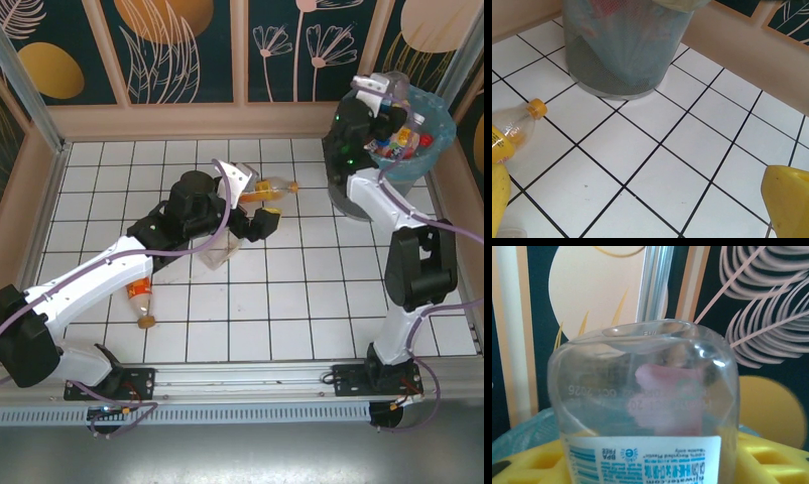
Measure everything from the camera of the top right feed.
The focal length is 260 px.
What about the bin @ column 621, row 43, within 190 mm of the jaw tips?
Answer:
No.
